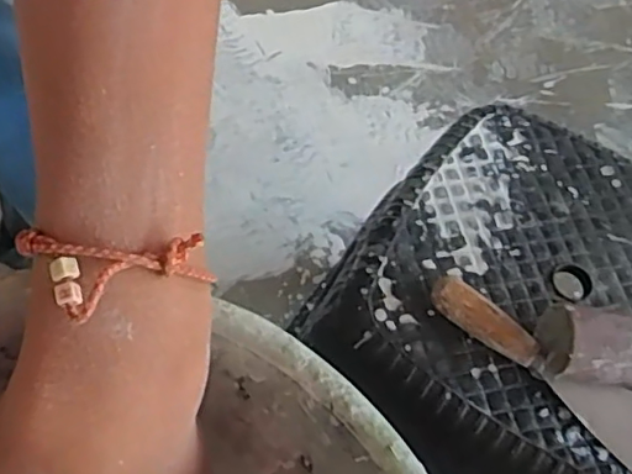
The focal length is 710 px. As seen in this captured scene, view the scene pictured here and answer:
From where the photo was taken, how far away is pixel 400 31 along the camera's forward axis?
1211 mm

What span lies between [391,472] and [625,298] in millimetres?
341

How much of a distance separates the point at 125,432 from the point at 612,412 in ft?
1.15

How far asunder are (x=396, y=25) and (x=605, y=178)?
74.0 centimetres

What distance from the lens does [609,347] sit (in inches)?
17.11

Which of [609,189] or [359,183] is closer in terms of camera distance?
[609,189]

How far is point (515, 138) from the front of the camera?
1.834 ft

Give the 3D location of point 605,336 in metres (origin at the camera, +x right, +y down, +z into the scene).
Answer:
(0.173, 0.059, 0.436)

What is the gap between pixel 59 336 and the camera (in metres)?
0.20

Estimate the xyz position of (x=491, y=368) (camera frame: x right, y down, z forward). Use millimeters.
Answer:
(113, 85, 468)

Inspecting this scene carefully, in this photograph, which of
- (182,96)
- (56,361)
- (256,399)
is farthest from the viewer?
(256,399)

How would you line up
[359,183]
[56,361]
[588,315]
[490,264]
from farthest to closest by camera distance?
[359,183], [490,264], [588,315], [56,361]

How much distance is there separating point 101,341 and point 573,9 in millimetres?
1287

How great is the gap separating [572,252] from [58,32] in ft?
1.35

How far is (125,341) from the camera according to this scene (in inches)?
7.96

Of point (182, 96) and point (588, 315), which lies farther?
point (588, 315)

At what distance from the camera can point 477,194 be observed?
53.3 cm

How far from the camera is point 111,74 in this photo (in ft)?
0.68

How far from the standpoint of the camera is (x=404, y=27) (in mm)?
1218

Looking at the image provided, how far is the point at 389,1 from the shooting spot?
4.049 ft

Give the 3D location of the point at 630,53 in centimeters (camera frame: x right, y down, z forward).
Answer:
(53.9, -31.6, 125.3)

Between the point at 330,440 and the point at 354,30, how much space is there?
3.429 ft

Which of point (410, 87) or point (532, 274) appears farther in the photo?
point (410, 87)
